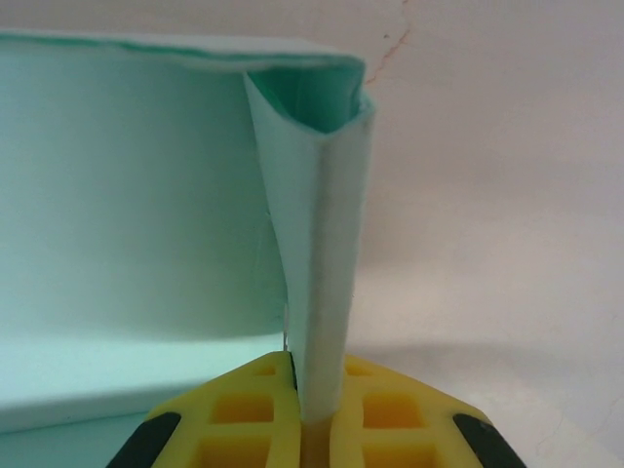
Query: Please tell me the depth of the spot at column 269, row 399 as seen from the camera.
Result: roughly 7 centimeters
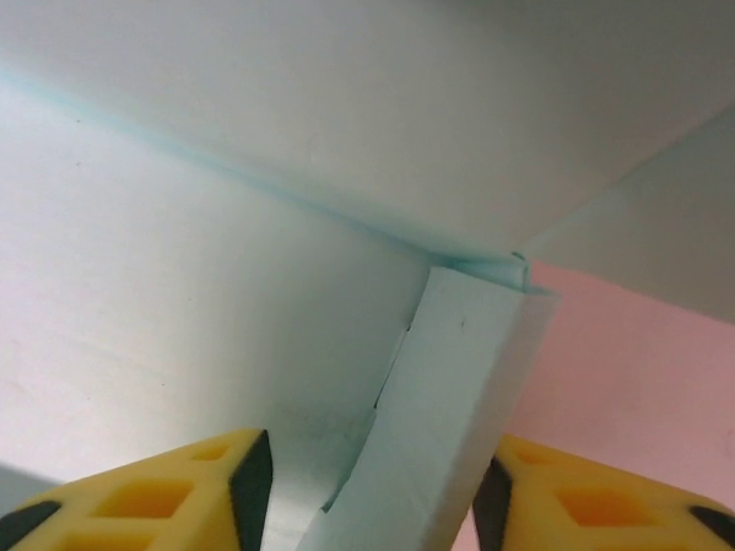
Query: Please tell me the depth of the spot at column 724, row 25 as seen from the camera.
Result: roughly 10 centimeters
